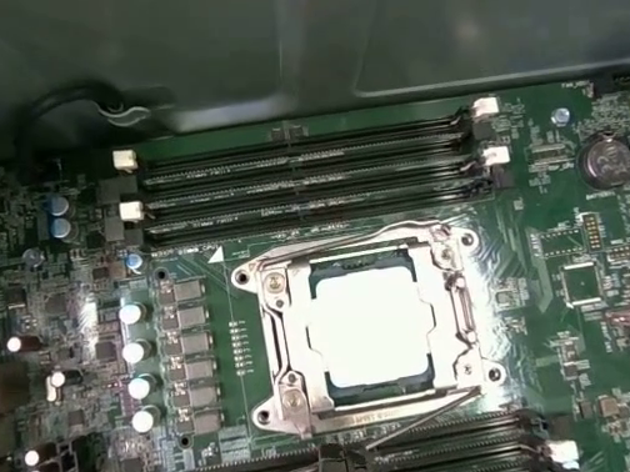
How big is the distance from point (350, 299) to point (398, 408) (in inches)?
1.86

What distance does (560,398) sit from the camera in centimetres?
19.9

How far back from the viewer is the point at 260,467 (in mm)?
185

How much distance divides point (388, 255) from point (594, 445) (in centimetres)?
11.4

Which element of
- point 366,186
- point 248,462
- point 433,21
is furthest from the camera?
point 366,186

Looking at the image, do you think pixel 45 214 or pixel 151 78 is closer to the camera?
pixel 151 78

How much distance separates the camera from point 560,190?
213mm

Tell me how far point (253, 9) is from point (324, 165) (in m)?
0.075

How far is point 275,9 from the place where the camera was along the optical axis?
0.145 metres

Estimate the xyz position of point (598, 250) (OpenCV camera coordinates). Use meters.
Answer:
(0.120, 0.006, 0.210)

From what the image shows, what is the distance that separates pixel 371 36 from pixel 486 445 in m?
0.158

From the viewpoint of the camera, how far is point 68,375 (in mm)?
182

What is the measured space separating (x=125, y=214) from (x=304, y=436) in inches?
4.28

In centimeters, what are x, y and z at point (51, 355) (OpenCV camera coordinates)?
(-10.4, 4.7, 19.0)

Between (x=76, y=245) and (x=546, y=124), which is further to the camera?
(x=546, y=124)

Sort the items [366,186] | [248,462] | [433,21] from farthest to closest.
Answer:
[366,186], [248,462], [433,21]

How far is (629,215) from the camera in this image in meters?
0.214

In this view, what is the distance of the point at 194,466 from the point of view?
186 millimetres

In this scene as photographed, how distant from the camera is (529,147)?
216mm

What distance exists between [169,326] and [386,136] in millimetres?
118

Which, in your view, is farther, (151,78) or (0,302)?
(0,302)

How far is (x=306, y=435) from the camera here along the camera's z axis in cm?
18.9

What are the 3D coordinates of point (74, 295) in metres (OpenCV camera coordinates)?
(-0.096, 0.024, 0.194)
